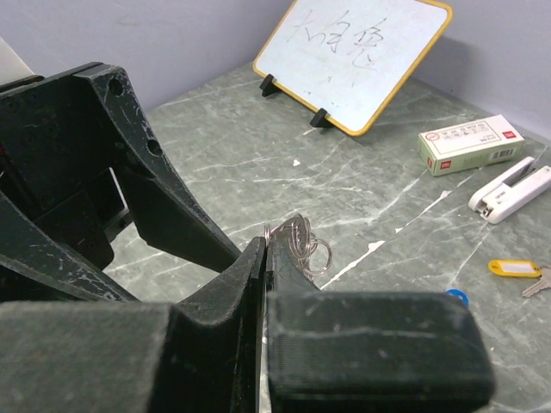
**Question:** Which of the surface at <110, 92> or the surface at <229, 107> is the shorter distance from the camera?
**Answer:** surface at <110, 92>

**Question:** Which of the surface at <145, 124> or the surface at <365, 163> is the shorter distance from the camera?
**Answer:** surface at <145, 124>

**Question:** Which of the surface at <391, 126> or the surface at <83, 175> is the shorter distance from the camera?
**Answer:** surface at <83, 175>

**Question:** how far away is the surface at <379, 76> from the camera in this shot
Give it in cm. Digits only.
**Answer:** 48.6

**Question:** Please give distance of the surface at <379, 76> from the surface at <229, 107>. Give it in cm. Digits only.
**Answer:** 27.8

